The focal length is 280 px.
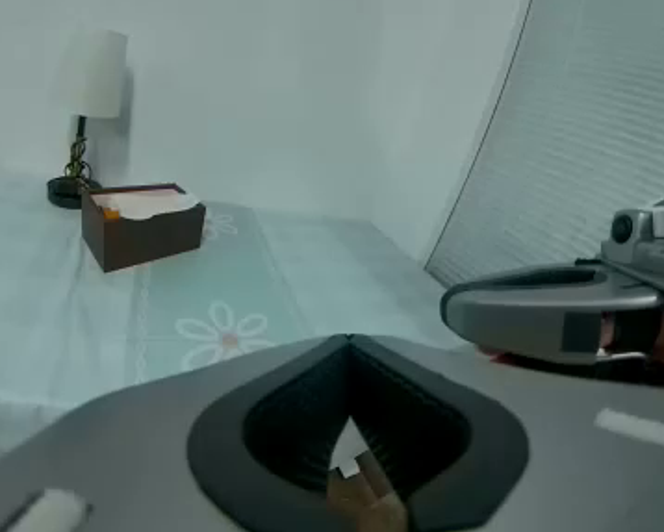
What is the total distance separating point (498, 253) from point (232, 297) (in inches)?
26.30

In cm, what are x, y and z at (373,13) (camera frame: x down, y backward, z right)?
(-75.2, -62.1, 11.6)

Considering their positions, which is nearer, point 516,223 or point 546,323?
point 546,323

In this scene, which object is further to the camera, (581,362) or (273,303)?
(273,303)

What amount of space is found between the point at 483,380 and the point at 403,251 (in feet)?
3.01

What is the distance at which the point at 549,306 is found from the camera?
0.10m

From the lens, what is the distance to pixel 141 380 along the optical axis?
304 millimetres

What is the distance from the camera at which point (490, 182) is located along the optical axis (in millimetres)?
700

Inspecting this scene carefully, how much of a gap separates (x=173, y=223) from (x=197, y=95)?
379 mm

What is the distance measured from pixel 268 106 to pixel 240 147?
0.457 ft

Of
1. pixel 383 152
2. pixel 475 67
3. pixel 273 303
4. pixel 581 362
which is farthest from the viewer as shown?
pixel 383 152

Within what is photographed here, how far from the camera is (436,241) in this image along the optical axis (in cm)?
87.7

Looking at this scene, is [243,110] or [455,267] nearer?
[243,110]

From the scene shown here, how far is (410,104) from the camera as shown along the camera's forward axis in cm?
85.7

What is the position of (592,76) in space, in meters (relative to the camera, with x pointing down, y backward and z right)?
(-0.422, -0.405, 0.627)

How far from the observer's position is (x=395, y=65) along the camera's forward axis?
75.0cm

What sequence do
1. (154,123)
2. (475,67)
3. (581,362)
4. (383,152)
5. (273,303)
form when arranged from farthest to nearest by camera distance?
(383,152)
(475,67)
(154,123)
(273,303)
(581,362)

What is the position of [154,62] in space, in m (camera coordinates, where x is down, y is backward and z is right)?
(-0.466, -0.504, -0.445)

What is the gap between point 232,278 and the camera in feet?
1.74

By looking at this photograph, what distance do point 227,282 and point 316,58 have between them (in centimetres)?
64.4

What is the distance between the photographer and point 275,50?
60.1 centimetres

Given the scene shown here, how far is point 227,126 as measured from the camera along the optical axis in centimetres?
67.4

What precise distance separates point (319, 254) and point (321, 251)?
0.069 ft
